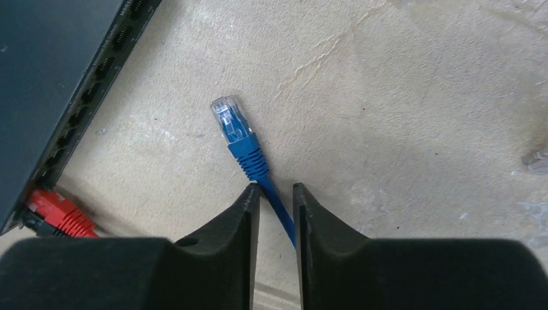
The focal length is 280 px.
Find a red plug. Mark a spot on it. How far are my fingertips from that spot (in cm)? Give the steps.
Where the fingertips would meet: at (275, 208), depth ≈ 14.8 cm
Red plug: at (59, 212), depth ≈ 15.0 cm
Ahead = object depth − fingertip depth = 15.0 − 14.8 = 0.2 cm
Right of the fingertips ≈ -11.7 cm
Down from the fingertips ≈ 0.3 cm
Straight-line distance = √(ahead² + right² + down²) = √(0.2² + (-11.7)² + 0.3²) = 11.7 cm
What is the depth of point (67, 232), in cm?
15.4
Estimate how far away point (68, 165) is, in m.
0.159
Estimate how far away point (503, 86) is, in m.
0.126
